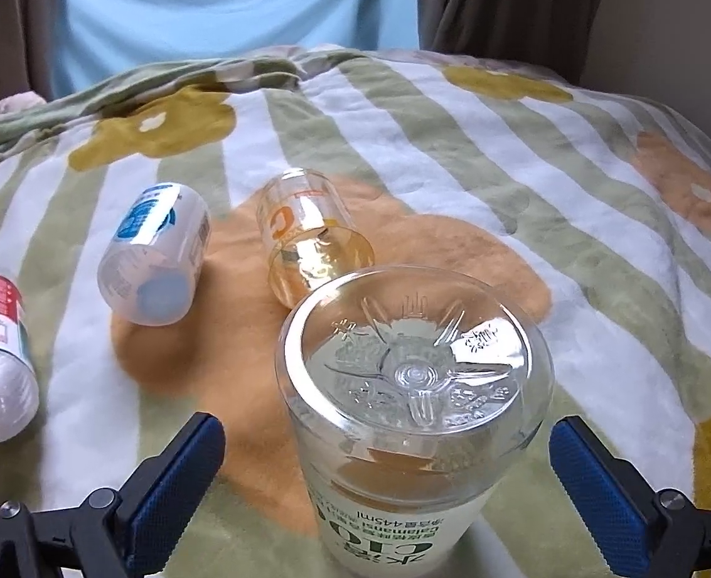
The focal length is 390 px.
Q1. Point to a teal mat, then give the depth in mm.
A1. no teal mat in view

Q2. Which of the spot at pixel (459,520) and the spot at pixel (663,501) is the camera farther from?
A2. spot at pixel (459,520)

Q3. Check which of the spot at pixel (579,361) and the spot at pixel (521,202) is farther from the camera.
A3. spot at pixel (521,202)

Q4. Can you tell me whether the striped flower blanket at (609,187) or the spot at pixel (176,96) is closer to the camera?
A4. striped flower blanket at (609,187)

